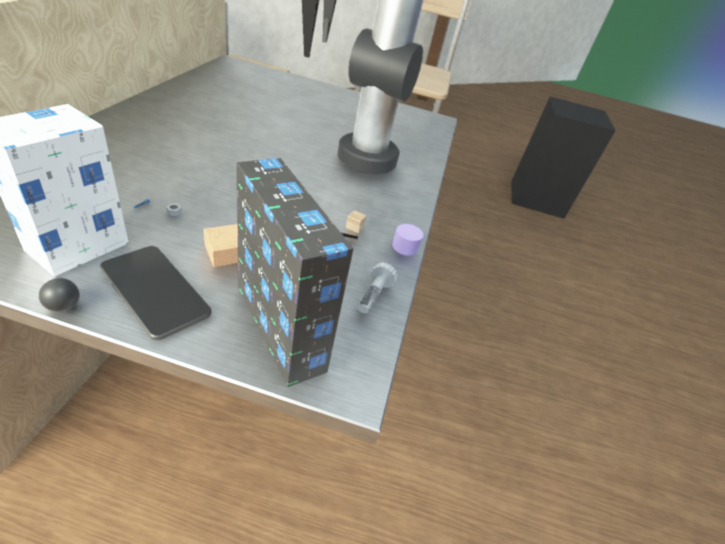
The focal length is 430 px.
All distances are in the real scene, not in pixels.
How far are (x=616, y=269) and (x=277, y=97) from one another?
168.1 centimetres

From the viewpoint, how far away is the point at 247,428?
1.11 m

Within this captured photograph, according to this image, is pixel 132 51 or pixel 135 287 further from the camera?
pixel 132 51

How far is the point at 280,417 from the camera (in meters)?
1.15

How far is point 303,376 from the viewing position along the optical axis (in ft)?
1.62

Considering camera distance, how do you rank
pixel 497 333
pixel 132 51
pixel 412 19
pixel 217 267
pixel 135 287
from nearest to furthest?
1. pixel 135 287
2. pixel 217 267
3. pixel 412 19
4. pixel 132 51
5. pixel 497 333

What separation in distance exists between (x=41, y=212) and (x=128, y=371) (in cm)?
79.5

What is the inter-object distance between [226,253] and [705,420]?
5.268ft

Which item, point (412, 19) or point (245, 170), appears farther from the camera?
point (412, 19)

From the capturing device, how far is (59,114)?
0.51 meters

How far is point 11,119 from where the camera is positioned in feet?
1.58

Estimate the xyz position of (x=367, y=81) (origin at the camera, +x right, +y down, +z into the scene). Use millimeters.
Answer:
(9, -356, 807)

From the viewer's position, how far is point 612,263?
200.8 cm

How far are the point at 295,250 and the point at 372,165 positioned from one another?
0.55 meters

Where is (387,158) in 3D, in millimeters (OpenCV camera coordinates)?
(52, -235, 894)

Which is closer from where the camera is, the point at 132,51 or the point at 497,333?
the point at 132,51

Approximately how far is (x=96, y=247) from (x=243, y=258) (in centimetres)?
21.6

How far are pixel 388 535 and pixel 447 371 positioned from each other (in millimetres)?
519

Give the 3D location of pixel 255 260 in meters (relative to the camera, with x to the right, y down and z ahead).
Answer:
(-0.122, -0.013, 0.491)

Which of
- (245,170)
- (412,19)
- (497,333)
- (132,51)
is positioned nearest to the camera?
(245,170)

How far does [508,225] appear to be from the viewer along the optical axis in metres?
2.10

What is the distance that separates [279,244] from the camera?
408 mm

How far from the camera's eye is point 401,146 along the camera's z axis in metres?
1.03
